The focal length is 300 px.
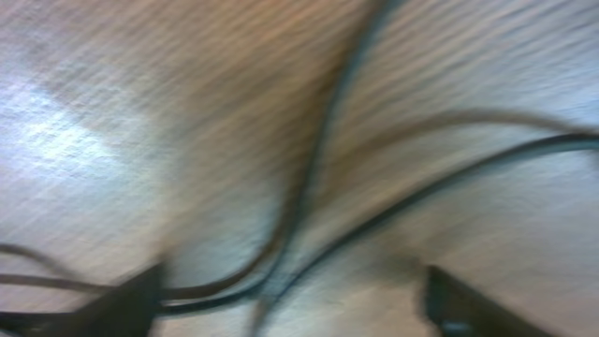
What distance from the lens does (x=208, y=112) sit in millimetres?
77

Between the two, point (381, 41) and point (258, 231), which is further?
point (258, 231)

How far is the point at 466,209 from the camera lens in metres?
0.09

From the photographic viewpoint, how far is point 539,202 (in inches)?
3.70

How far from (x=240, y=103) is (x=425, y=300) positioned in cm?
8.3

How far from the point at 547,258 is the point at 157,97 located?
0.13 meters

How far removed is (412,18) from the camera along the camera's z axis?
0.07m

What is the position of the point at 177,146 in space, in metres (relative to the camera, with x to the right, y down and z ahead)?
(-0.031, -0.006, 0.080)

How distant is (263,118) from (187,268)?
55mm

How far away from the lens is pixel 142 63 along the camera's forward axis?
0.233 ft

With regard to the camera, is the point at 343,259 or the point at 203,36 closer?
the point at 203,36

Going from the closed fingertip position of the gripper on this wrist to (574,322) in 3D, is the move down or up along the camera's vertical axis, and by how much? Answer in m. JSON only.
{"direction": "down", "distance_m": 0.026}

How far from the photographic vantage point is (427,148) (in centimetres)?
8.4

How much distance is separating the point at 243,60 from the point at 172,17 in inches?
0.70

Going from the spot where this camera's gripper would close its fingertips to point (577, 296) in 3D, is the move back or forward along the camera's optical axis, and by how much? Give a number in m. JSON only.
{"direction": "forward", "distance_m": 0.018}

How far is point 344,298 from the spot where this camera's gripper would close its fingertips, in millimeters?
23

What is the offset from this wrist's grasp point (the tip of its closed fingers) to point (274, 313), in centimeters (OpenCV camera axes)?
(-0.8, 1.6, 1.2)

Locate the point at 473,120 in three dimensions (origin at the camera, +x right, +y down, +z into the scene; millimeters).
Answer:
(48, -13, 82)

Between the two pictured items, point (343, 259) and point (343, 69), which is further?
point (343, 259)

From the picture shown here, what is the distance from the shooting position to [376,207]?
91mm

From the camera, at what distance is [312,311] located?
0.11m

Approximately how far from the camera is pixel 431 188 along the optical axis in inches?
3.53

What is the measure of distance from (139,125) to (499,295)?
0.431ft

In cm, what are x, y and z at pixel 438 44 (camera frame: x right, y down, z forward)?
(3.4, -3.0, 7.3)

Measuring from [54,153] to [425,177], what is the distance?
101mm
